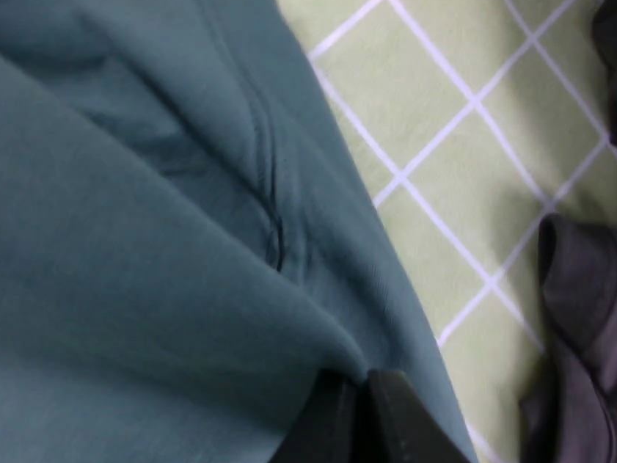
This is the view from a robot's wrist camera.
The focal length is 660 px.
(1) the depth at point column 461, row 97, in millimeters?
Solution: approximately 218 mm
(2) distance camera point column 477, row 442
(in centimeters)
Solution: approximately 20.2 cm
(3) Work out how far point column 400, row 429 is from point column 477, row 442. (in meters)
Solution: approximately 0.124 m
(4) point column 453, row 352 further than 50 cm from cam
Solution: no
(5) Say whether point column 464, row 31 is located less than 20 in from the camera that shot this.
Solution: yes
